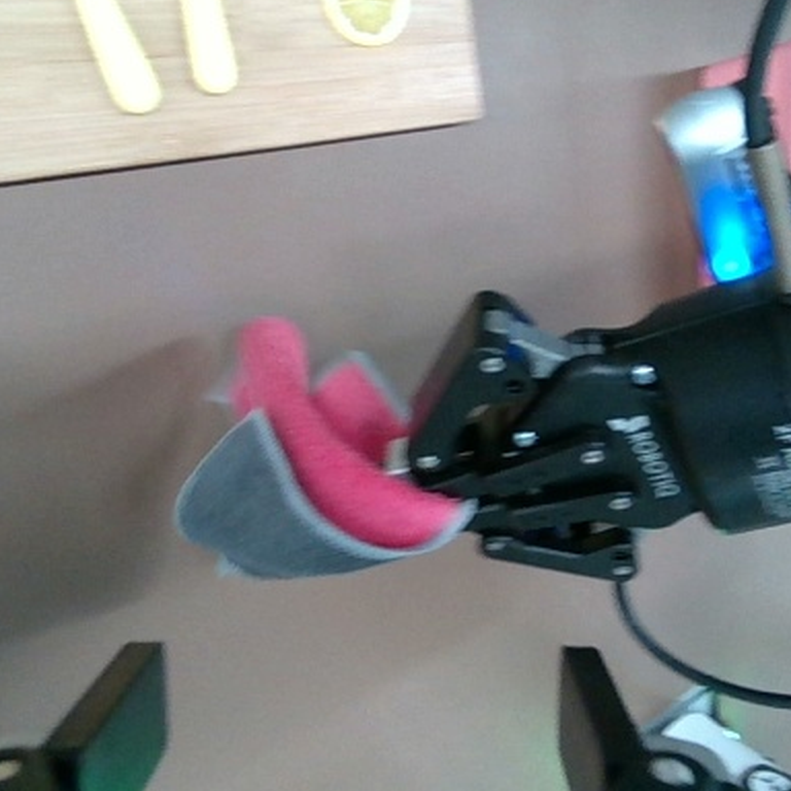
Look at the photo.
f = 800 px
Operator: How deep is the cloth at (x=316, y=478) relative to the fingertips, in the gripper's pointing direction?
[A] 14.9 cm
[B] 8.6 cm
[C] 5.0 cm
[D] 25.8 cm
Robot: [A]
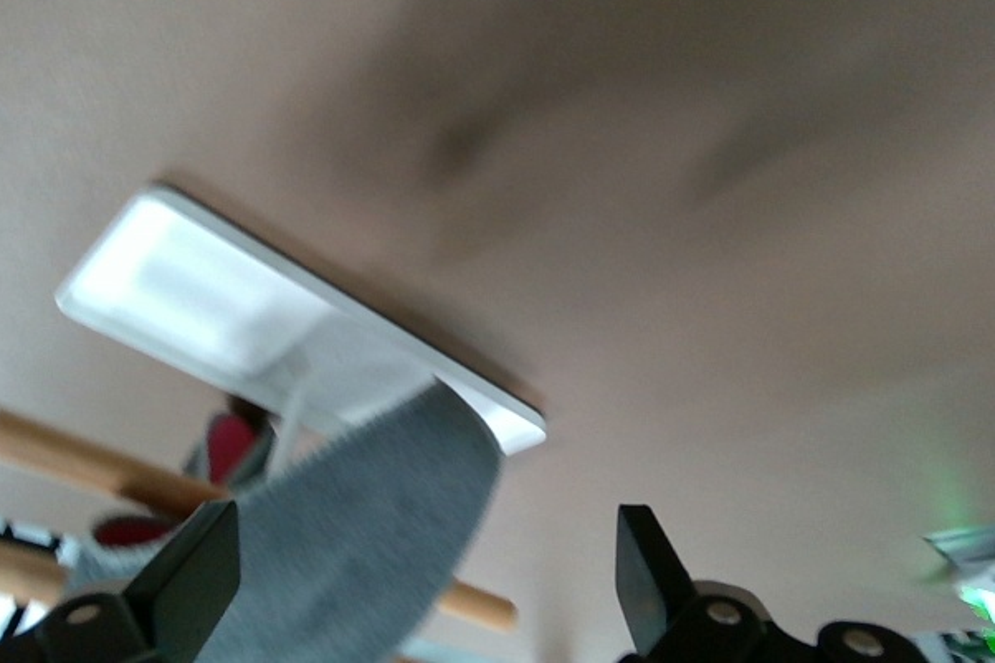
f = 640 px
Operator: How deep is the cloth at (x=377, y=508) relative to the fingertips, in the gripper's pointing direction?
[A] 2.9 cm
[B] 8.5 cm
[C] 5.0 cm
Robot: [B]
